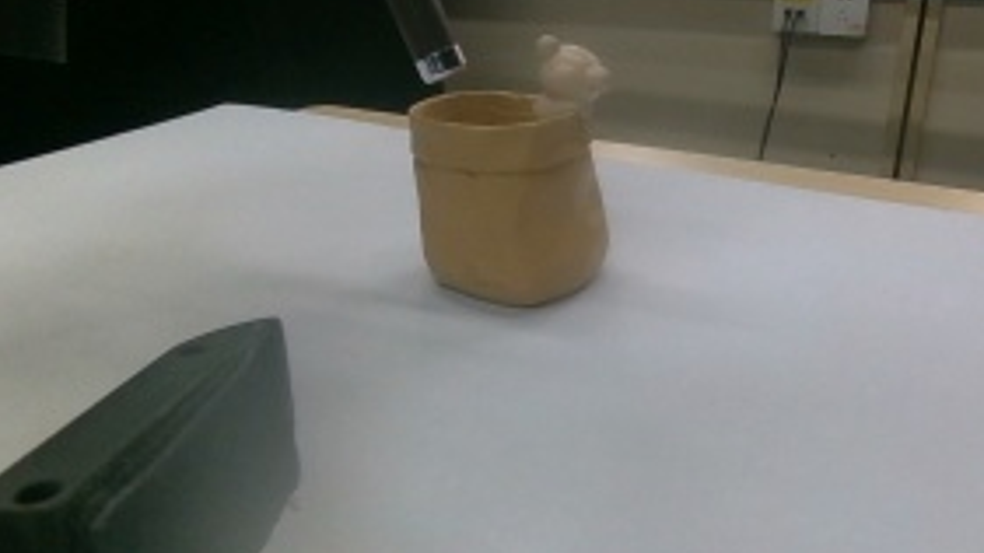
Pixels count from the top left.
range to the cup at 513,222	30.9 centimetres
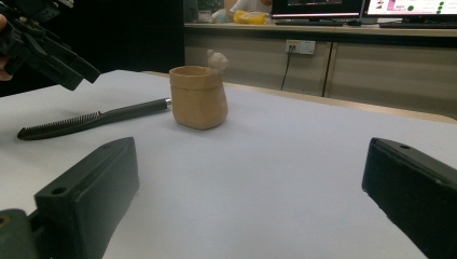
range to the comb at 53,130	32.4 centimetres
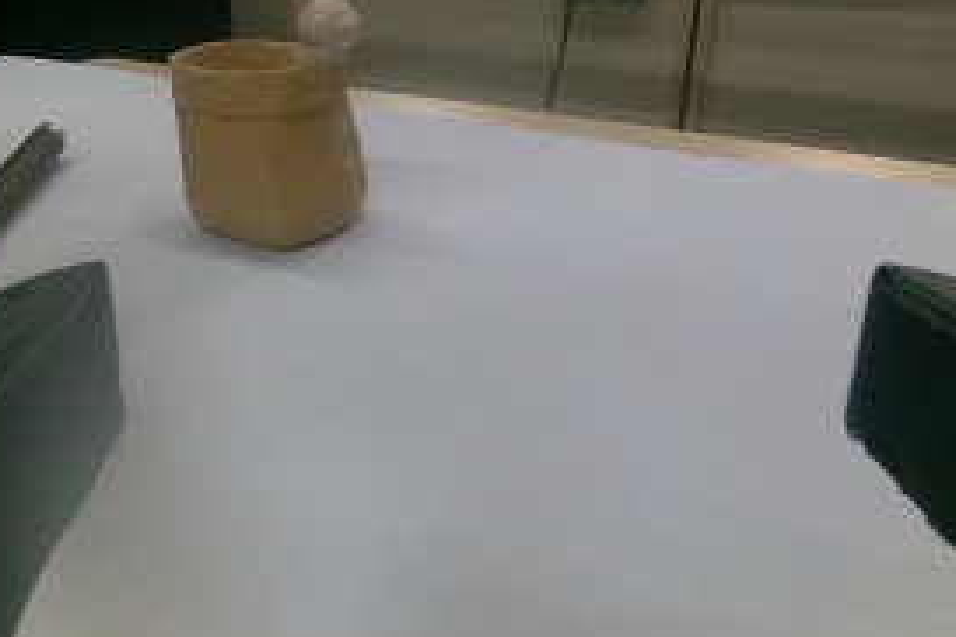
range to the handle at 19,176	37.9 centimetres
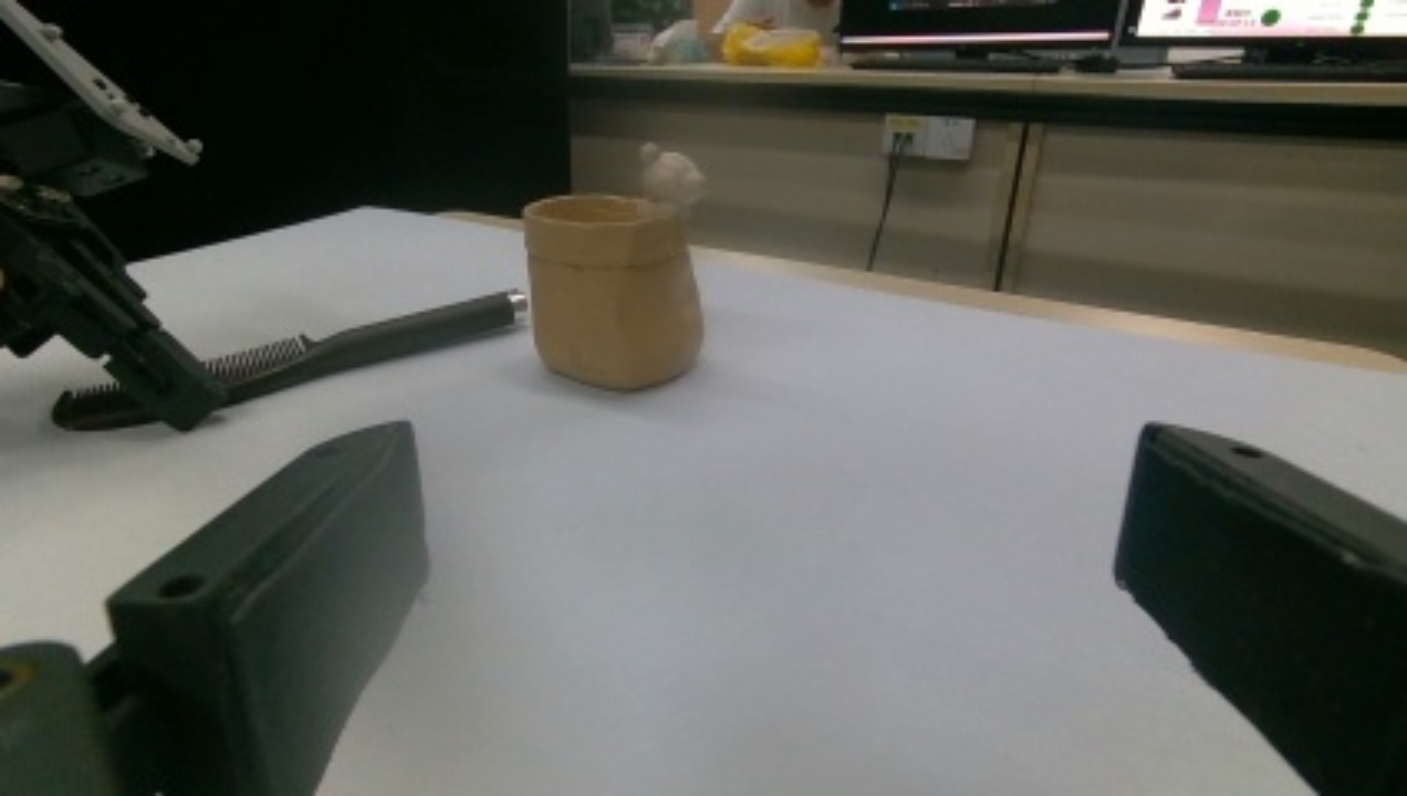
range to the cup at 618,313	32.1 centimetres
